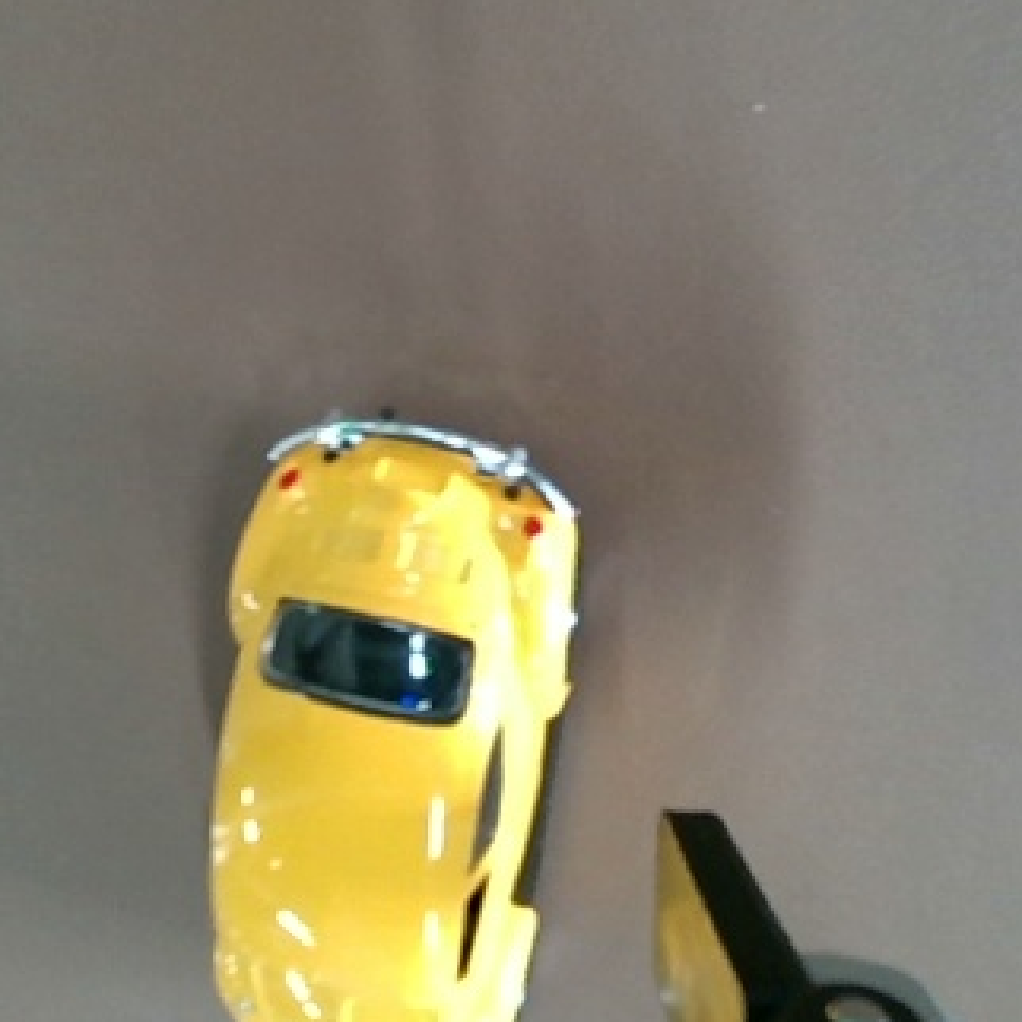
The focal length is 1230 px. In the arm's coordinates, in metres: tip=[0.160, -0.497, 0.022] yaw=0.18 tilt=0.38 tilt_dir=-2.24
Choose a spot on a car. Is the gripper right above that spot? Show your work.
Car: pixel (382, 763)
Spot straight below the gripper: (307, 839)
Offset right in the picture ≈ 0.011 m
Offset up in the picture ≈ 0.018 m
Picture right, in the arm's axes = (cos(yaw), sin(yaw)) = (cos(0.18), sin(0.18)) = (0.984, 0.179)
Picture up, in the arm's axes = (-sin(yaw), cos(yaw)) = (-0.179, 0.984)
Move = offset right × picture right + offset up × picture up = 0.011 × (0.984, 0.179) + 0.018 × (-0.179, 0.984) = (0.008, 0.020) m
New position = tip + move = (0.160, -0.497) + (0.008, 0.020) = (0.168, -0.477) m
Length of the move = √(0.008² + 0.020²) = 0.022 m
Lined up (within 0.02 m)? 0.022 ≥ 0.02, so no
